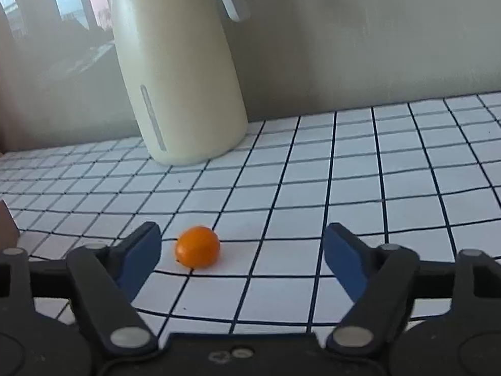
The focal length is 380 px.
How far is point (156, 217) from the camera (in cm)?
35.2
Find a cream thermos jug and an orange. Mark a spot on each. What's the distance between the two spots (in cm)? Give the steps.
Cream thermos jug: at (177, 69), depth ≈ 39.6 cm
Orange: at (197, 247), depth ≈ 26.1 cm
Difference in the image plane ≈ 15.7 cm
Depth difference = 39.6 - 26.1 = 13.5 cm
Total distance = sqrt(difference in the image plane^2 + depth difference^2) = sqrt(15.7^2 + 13.5^2) = 20.7 cm
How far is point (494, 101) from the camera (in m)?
0.383
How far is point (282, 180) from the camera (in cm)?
36.0
